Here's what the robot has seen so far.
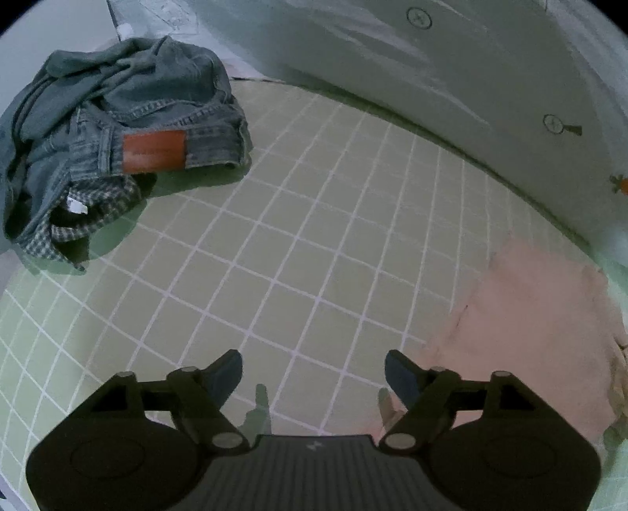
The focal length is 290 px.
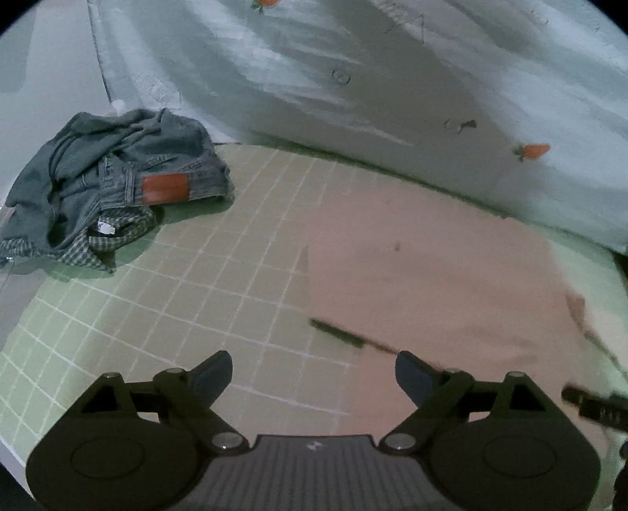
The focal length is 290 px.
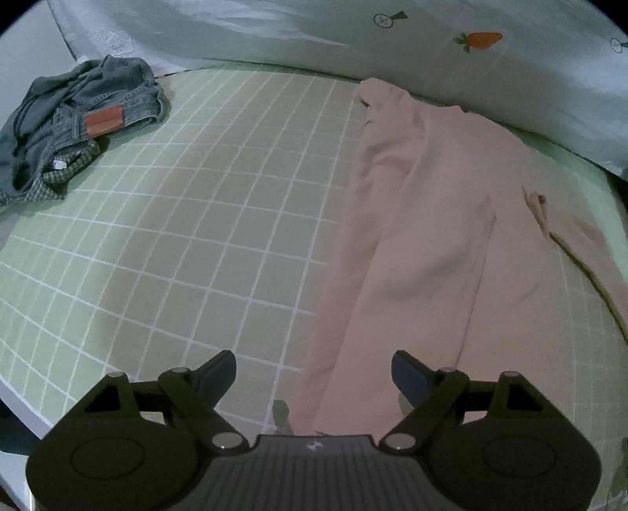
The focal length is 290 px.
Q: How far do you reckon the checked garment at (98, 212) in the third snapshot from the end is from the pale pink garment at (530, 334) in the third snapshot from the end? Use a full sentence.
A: The distance of the checked garment at (98, 212) in the third snapshot from the end from the pale pink garment at (530, 334) in the third snapshot from the end is about 452mm.
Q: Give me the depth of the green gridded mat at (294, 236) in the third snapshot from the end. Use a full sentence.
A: From the lens, the green gridded mat at (294, 236) in the third snapshot from the end is about 255mm away.
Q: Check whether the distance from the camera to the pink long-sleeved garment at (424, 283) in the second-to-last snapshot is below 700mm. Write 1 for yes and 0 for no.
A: 1
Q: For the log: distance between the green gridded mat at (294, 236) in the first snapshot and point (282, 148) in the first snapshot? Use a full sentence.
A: The vector from the green gridded mat at (294, 236) in the first snapshot to point (282, 148) in the first snapshot has a length of 122mm.
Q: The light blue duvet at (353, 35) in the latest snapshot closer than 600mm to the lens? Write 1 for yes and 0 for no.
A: 1
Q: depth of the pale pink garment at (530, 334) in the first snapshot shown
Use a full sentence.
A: The camera is separated from the pale pink garment at (530, 334) in the first snapshot shown by 240mm.
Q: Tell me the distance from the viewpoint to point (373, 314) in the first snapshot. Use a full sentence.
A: Point (373, 314) in the first snapshot appears at a camera distance of 233mm.
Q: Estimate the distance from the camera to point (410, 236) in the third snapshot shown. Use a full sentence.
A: The distance between the camera and point (410, 236) in the third snapshot shown comes out to 246mm.
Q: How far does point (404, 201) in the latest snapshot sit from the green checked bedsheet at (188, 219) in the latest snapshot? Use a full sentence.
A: The actual distance between the green checked bedsheet at (188, 219) in the latest snapshot and point (404, 201) in the latest snapshot is close to 209mm.
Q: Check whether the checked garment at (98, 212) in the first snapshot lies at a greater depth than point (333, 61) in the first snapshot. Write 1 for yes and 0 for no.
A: 0
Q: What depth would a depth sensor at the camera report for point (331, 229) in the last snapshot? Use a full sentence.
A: The camera depth at point (331, 229) in the last snapshot is 254mm.
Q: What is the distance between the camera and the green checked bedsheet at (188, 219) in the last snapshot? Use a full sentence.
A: The camera is separated from the green checked bedsheet at (188, 219) in the last snapshot by 254mm.
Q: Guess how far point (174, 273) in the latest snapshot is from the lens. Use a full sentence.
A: Point (174, 273) in the latest snapshot appears at a camera distance of 226mm.
